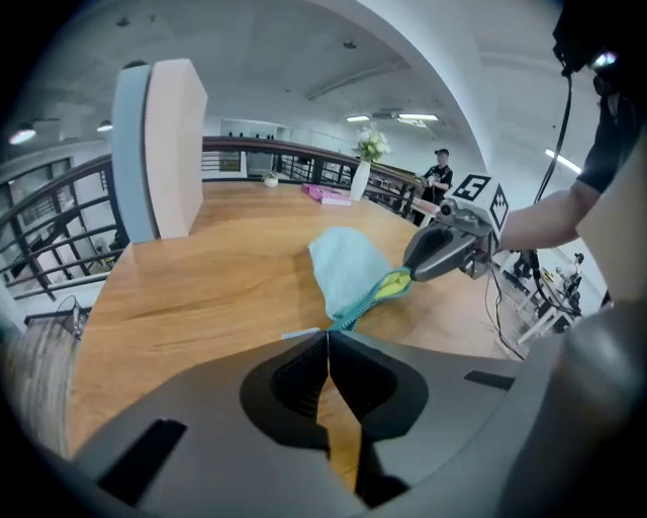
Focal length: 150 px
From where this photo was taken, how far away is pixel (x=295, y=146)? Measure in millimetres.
774 millimetres
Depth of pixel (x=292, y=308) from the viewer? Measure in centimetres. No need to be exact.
18 centimetres
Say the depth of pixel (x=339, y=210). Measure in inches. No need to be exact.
22 inches
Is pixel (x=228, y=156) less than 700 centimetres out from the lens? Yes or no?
yes
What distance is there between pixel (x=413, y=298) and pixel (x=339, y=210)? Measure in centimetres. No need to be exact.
42 centimetres
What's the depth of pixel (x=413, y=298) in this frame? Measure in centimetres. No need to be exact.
24 centimetres
